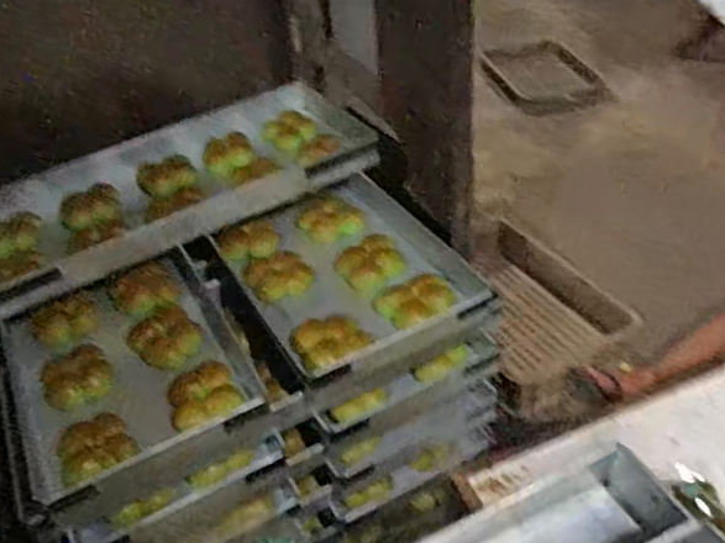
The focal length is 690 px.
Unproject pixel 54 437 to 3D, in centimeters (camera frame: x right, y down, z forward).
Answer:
(-46.6, 25.2, 102.2)

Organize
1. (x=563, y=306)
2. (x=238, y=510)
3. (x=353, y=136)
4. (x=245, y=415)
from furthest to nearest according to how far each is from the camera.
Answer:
1. (x=563, y=306)
2. (x=353, y=136)
3. (x=238, y=510)
4. (x=245, y=415)

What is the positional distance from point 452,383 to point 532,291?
1057mm

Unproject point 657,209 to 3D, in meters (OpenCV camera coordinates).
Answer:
(1.031, -0.219, 2.504)

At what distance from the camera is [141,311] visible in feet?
4.053

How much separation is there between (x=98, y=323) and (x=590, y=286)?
1.434 meters

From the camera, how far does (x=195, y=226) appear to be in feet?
4.377

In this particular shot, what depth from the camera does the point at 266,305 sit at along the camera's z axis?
1.213m

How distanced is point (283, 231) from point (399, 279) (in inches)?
10.20

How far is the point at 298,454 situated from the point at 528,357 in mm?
1068

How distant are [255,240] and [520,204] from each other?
1501 mm

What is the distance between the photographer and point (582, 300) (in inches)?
83.20

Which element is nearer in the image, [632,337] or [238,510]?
[238,510]

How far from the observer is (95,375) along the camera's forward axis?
3.666ft

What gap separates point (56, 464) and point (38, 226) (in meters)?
0.570

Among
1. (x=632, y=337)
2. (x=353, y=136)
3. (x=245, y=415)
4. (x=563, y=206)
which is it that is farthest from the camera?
(x=563, y=206)

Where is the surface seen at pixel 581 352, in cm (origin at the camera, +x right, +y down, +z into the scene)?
(61.6, 22.9, 200.7)

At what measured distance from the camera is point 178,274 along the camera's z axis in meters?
1.288

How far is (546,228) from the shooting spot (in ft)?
8.291

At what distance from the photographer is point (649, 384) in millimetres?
1905

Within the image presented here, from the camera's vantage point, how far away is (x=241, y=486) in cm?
112.3

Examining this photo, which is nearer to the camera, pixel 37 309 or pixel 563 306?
pixel 37 309

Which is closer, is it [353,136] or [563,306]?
[353,136]
